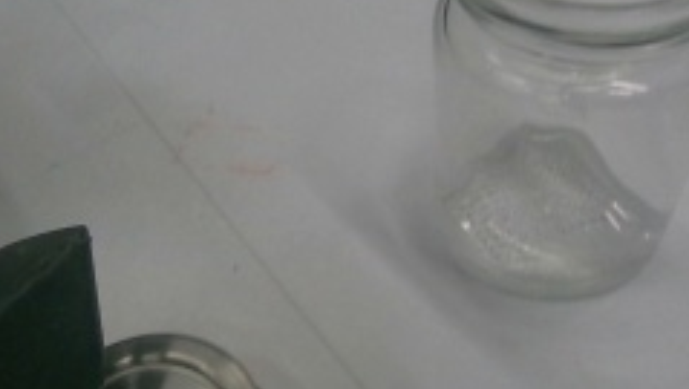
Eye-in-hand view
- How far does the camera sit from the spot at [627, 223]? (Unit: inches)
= 8.2
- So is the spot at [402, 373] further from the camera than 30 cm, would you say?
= No
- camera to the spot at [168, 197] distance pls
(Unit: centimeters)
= 24.3
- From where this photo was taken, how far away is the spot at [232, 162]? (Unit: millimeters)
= 251
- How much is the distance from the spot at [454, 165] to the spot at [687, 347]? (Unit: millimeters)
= 95
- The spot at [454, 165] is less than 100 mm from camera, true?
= No
